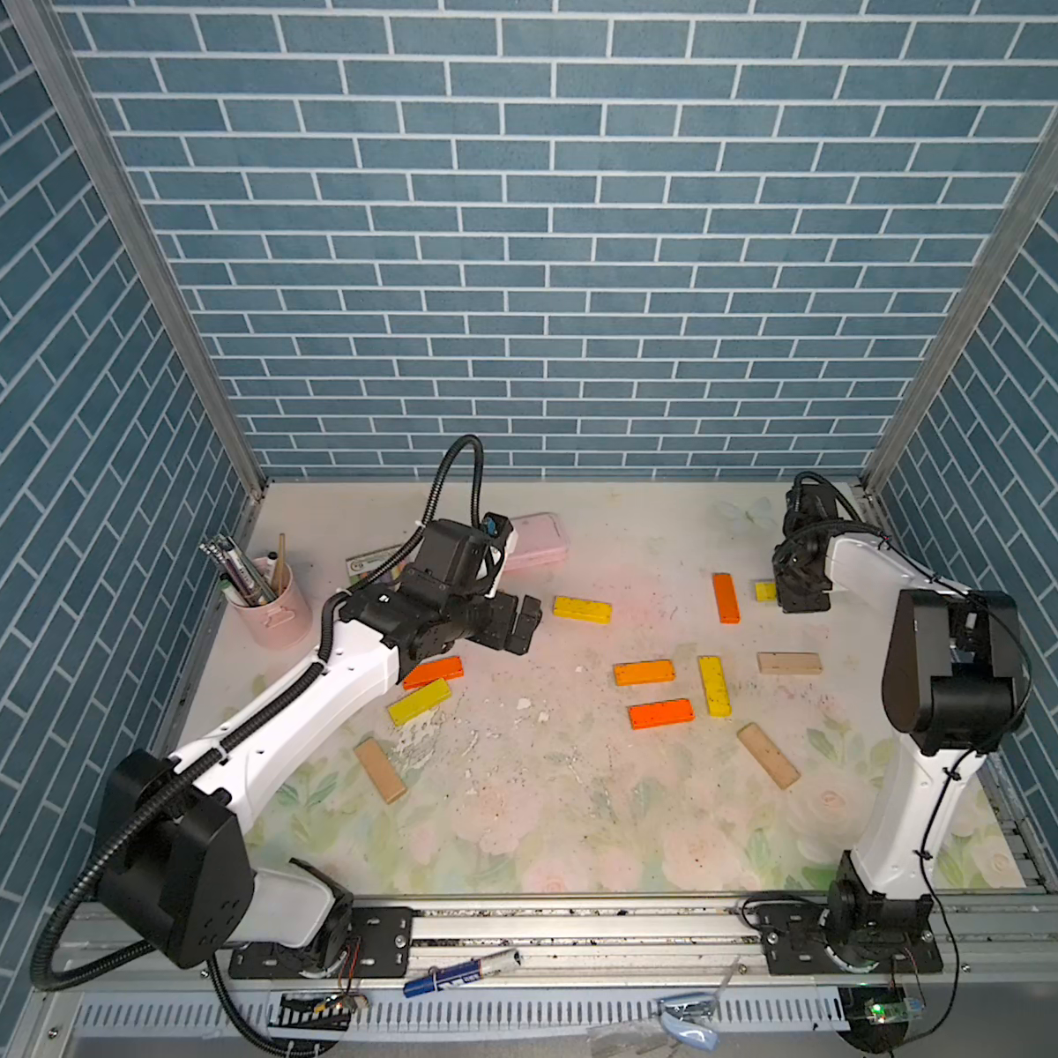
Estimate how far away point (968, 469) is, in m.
1.008
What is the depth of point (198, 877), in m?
0.401
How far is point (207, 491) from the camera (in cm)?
110.9
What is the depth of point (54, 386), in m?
0.755
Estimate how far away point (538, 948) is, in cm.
75.9
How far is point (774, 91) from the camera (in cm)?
77.8
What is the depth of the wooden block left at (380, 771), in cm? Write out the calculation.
Actual span ≈ 9.4 cm
Opposite edges: (362, 743), (398, 799)
Span in pixels = √((398 - 362)² + (799 - 743)²) = 67 px
Focal length ≈ 650 px
Distance = focal length × actual span / span in pixels = 650 × 9.4 / 67 = 91.2 cm
